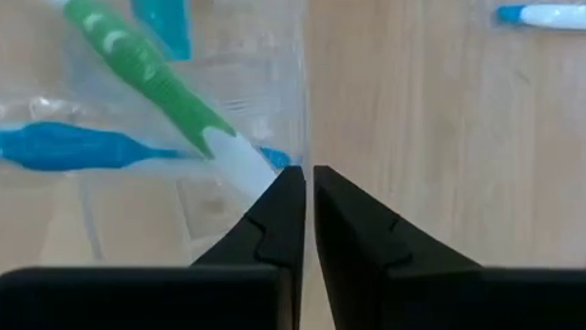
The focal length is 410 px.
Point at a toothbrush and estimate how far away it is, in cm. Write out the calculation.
Pixel: (120, 43)
Endpoints: (91, 46), (120, 17)
Apparent size = sqrt((120 - 91)**2 + (46 - 17)**2) = 41 px
True size ~ 1.9 cm
Distance = focal length * true size / apparent size = 410 * 1.9 / 41 = 19.0 cm
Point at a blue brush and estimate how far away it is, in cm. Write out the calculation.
Pixel: (47, 146)
Endpoints: (30, 124), (30, 169)
Apparent size = 169 - 124 = 45 px
True size ~ 2.0 cm
Distance = focal length * true size / apparent size = 410 * 2.0 / 45 = 18.2 cm
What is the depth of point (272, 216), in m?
0.075
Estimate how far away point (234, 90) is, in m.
0.198
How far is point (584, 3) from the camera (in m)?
0.247
